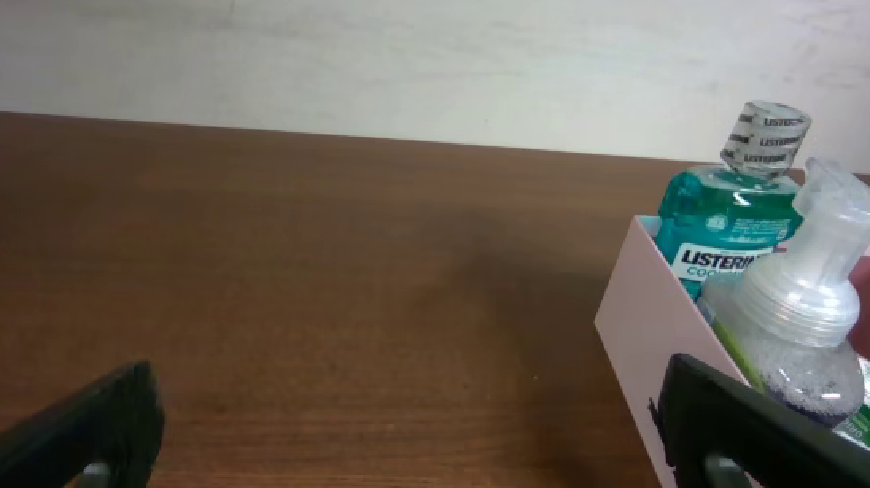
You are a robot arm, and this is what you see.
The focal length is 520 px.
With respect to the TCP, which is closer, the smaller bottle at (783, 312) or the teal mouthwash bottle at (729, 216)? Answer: The smaller bottle
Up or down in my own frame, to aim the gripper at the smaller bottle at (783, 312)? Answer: Down
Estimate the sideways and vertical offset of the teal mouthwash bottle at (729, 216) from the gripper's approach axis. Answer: Right by 0.172 m / down by 0.058 m
